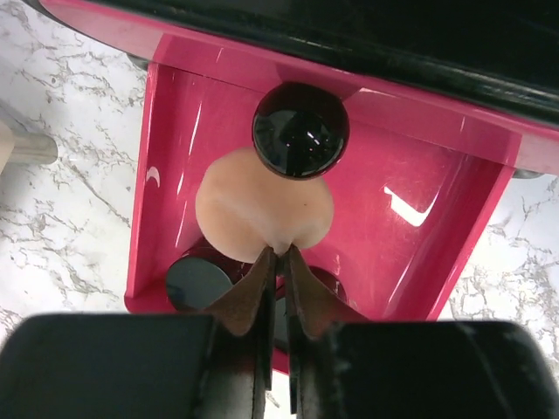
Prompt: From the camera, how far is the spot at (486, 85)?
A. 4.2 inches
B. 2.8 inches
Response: B. 2.8 inches

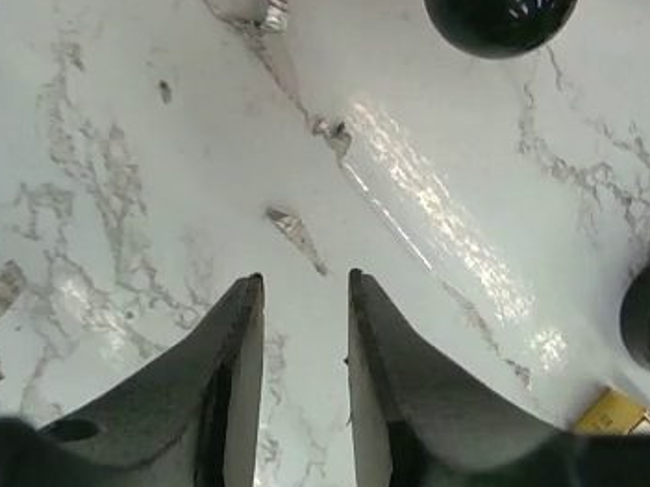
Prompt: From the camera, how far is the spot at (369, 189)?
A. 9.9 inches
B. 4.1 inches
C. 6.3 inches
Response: A. 9.9 inches

